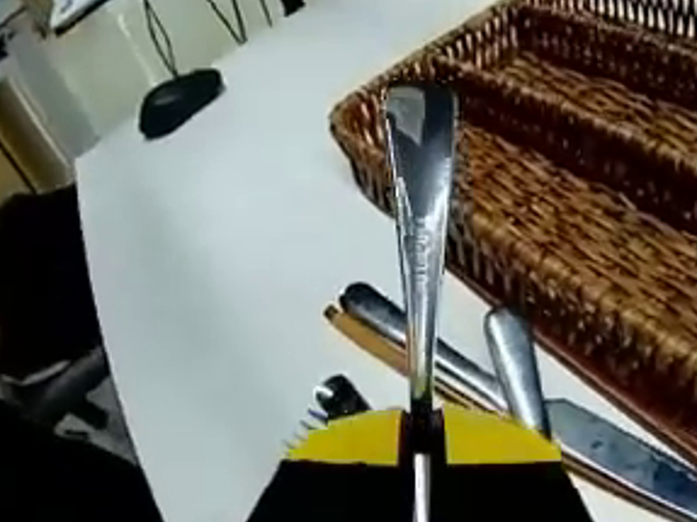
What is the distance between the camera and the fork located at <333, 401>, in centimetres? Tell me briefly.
23.8 cm or so.
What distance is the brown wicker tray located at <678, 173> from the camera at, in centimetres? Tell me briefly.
Looks like 19.4 cm.
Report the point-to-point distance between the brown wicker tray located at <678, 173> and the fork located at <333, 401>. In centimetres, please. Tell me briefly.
About 19.2 cm.
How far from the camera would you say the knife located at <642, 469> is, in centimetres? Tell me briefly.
16.4 cm, roughly.
